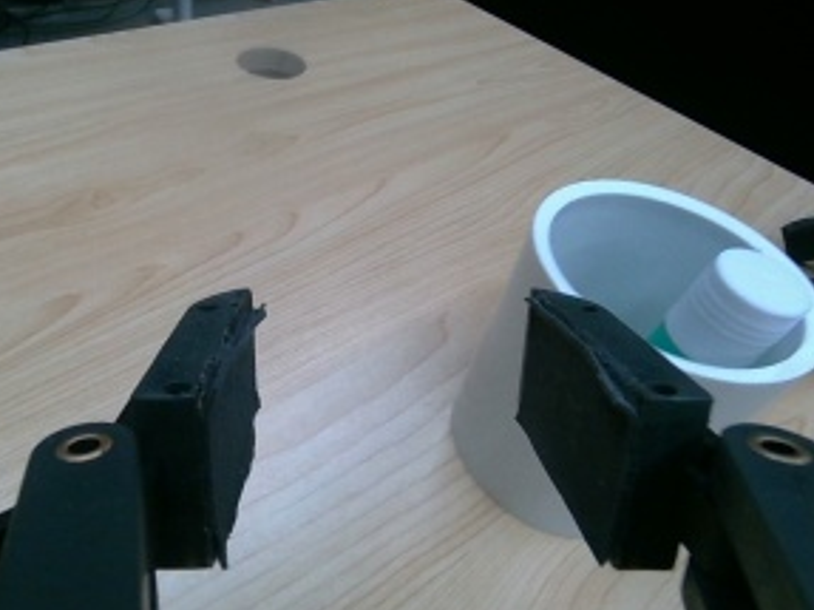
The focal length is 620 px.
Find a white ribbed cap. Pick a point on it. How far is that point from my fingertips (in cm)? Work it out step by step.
Where the fingertips would meet: pixel (381, 344), depth ≈ 11.4 cm
White ribbed cap: pixel (738, 305), depth ≈ 16.2 cm
Ahead = object depth − fingertip depth = 16.2 − 11.4 = 4.8 cm
Right of the fingertips ≈ 9.9 cm
Down from the fingertips ≈ -0.7 cm
Total distance = √(ahead² + right² + down²) = √(4.8² + 9.9² + (-0.7)²) = 11.0 cm
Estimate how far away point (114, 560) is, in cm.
5.2
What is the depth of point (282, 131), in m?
0.381
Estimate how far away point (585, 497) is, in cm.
8.0
